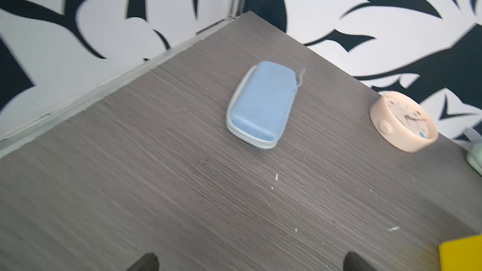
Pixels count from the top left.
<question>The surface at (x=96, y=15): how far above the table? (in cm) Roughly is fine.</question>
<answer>5 cm</answer>
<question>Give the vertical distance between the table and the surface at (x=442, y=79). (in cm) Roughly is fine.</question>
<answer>8 cm</answer>
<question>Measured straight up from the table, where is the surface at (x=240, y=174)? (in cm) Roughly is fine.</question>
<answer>0 cm</answer>
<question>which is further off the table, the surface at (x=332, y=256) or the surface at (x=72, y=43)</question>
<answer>The surface at (x=72, y=43)</answer>
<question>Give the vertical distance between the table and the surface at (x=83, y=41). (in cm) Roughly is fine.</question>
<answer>2 cm</answer>
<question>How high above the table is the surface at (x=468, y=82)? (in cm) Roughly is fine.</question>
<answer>10 cm</answer>
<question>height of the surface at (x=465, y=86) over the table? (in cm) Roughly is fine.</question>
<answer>9 cm</answer>
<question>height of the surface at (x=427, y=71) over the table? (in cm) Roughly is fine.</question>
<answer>8 cm</answer>
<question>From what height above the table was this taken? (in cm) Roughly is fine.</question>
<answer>21 cm</answer>
